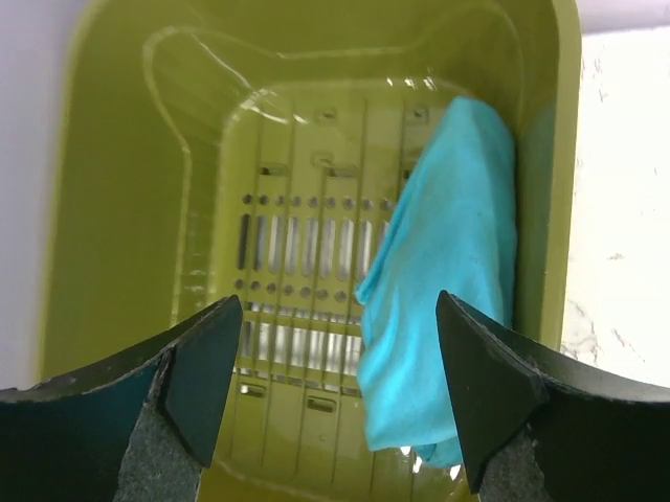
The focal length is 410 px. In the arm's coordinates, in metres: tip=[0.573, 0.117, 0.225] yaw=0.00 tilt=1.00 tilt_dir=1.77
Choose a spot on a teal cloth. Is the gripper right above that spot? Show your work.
Teal cloth: pixel (450, 241)
Where the gripper would land: (388, 298)
Gap right in the image ≈ 0.037 m
Gap up in the image ≈ 0.031 m
Image right, in the arm's axes = (cos(yaw), sin(yaw)) = (cos(0.00), sin(0.00)) = (1.000, 0.000)
Image up, in the arm's axes = (-sin(yaw), cos(yaw)) = (0.000, 1.000)
Move = gap right · image right + gap up · image up = 0.037 · (1.000, 0.000) + 0.031 · (0.000, 1.000) = (0.037, 0.031) m
Target = tip + move = (0.573, 0.117) + (0.037, 0.031) = (0.610, 0.148) m
Distance to move = √(0.037² + 0.031²) = 0.048 m
Lined up (within 0.02 m)? 0.048 ≥ 0.02, so no
